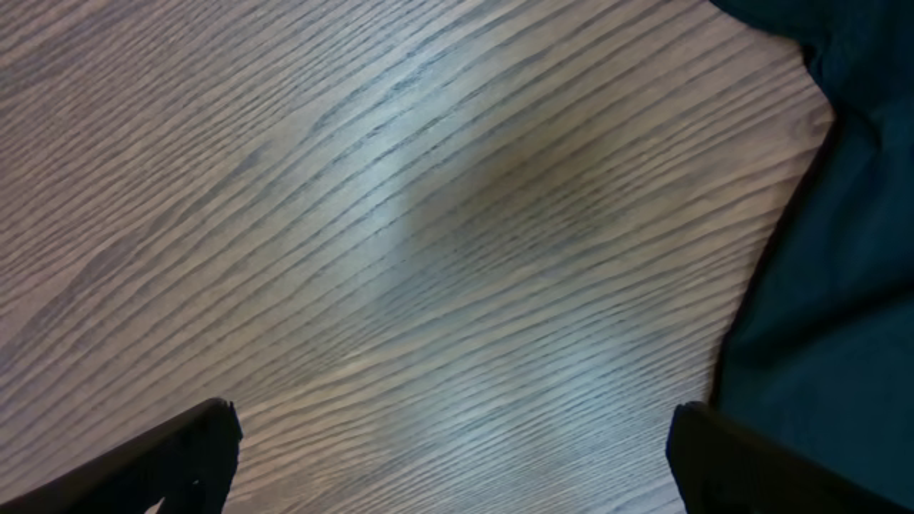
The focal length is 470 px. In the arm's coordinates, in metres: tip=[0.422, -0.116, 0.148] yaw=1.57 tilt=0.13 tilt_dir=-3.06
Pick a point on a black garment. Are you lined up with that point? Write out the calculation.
Black garment: pixel (814, 386)
Where the gripper would land: (458, 235)
Gap right in the picture ≈ 0.199 m
Gap up in the picture ≈ -0.084 m
Picture right, in the arm's axes = (cos(yaw), sin(yaw)) = (cos(1.57), sin(1.57)) = (0.001, 1.000)
Picture up, in the arm's axes = (-sin(yaw), cos(yaw)) = (-1.000, 0.001)
Move = gap right × picture right + gap up × picture up = 0.199 × (0.001, 1.000) + (-0.084) × (-1.000, 0.001) = (0.084, 0.199) m
Target = tip + move = (0.422, -0.116) + (0.084, 0.199) = (0.506, 0.083) m
Distance to move = √(0.084² + 0.199²) = 0.216 m
Lined up (within 0.02 m)? 0.216 ≥ 0.02, so no
